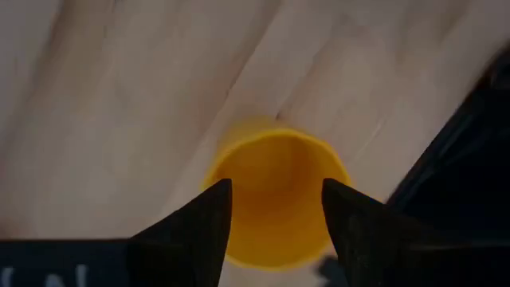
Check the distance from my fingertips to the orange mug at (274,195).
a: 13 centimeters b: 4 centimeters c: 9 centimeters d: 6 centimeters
a: 13 centimeters
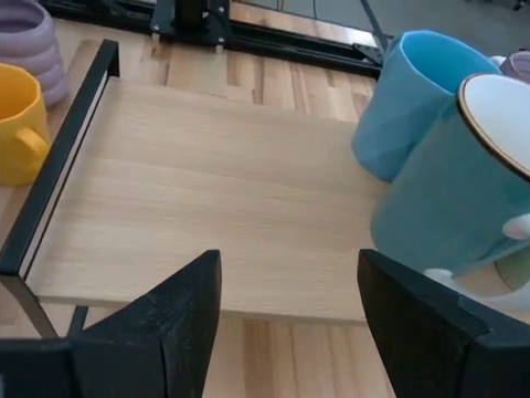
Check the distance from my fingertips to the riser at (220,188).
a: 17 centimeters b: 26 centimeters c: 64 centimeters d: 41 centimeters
a: 17 centimeters
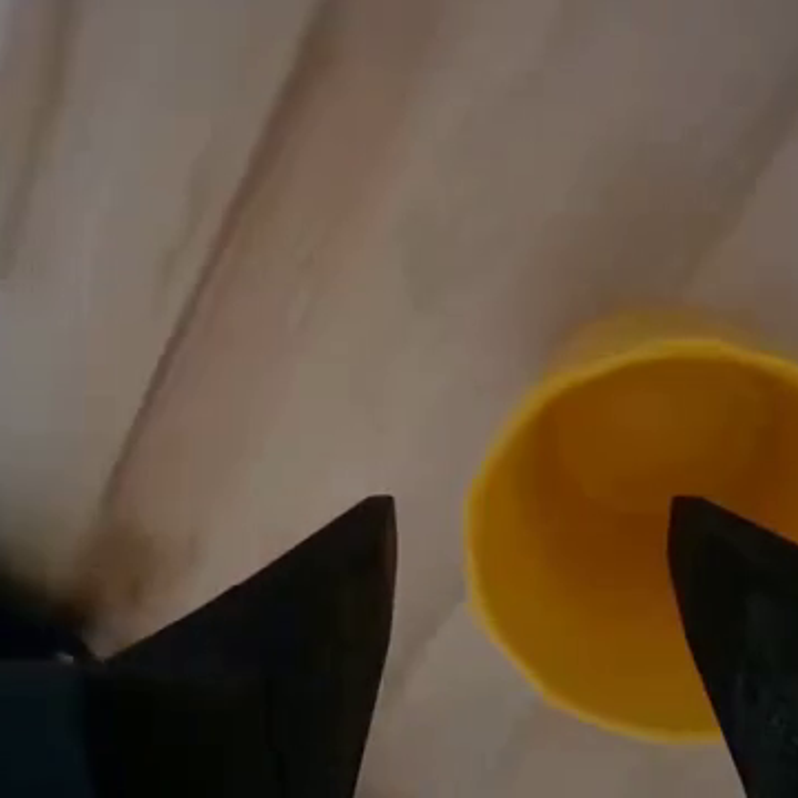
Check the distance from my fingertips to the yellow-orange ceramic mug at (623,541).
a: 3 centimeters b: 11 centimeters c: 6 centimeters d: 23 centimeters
b: 11 centimeters
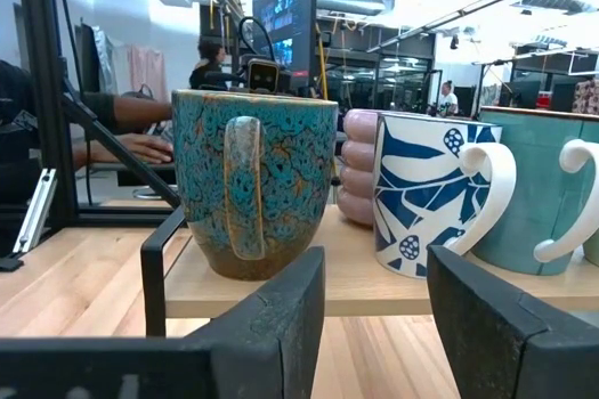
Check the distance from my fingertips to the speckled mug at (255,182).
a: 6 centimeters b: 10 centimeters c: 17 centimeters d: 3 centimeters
b: 10 centimeters
